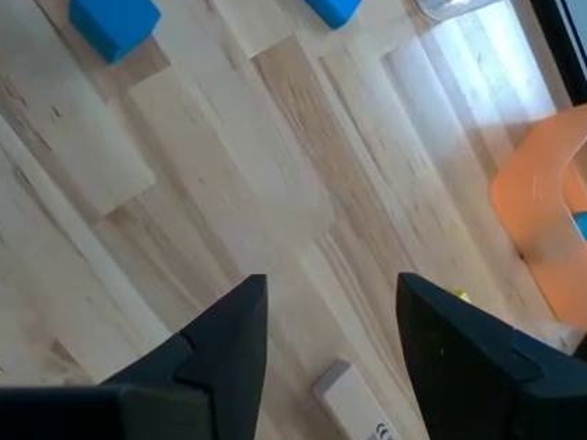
Depth reading at the spot at (480,70) in centimeters? Leave out the unit.
Answer: 37
I'd like the distance from the camera to the spot at (300,264). In centimeters, please. Leave out the unit.
Answer: 30
Does the camera see the spot at (76,97) from a shorter distance than the spot at (553,138)?
Answer: yes
Distance of the spot at (518,198) from the lens in centimeters? Leave out the unit.
Answer: 36
In this picture, how far from the camera is the spot at (199,123) in centimeters? Leave out the unit.
Answer: 27
